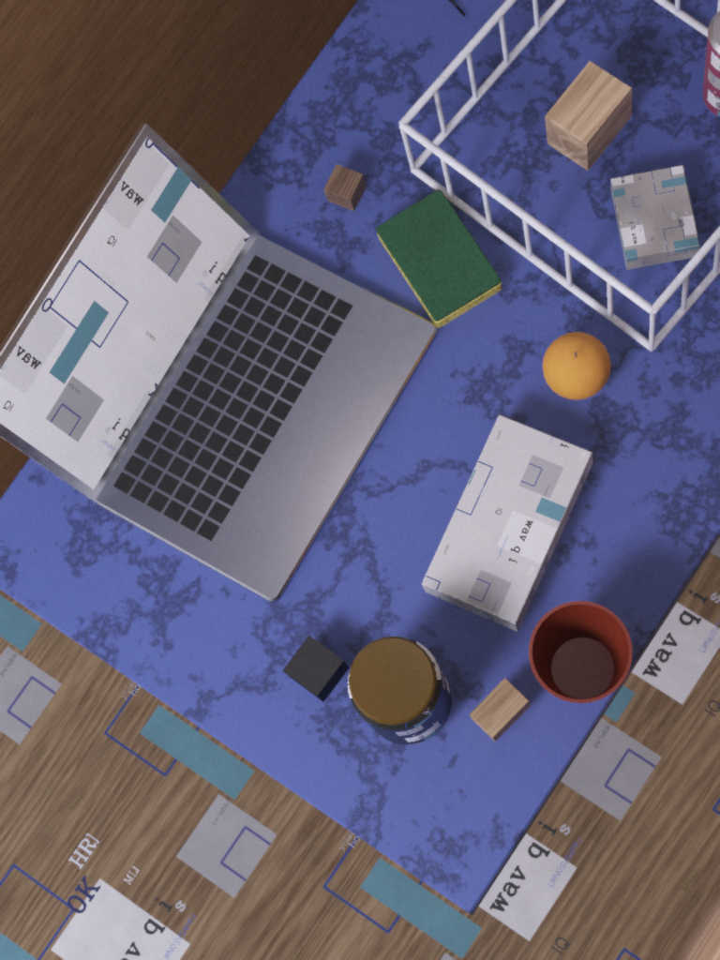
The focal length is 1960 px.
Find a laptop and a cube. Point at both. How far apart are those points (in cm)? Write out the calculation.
Laptop: pixel (202, 372), depth ≈ 187.4 cm
Cube: pixel (345, 187), depth ≈ 188.4 cm
Difference in the image plane ≈ 22.5 cm
Depth difference = 188.4 - 187.4 = 1.0 cm
Distance = √(difference in the image plane² + depth difference²) = √(22.5² + 1.0²) = 22.5 cm
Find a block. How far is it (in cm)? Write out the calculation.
Location: (316, 668)
Edges: (295, 653), (336, 683)
Size in pixels = √((336 - 295)² + (683 - 653)²) = 51 px
True size ≈ 4.7 cm
Depth = focal length · true size / size in pixels = 1960 · 4.7 / 51 = 180.6 cm
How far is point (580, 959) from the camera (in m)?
2.453
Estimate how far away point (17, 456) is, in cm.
250.8
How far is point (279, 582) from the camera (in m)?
1.812
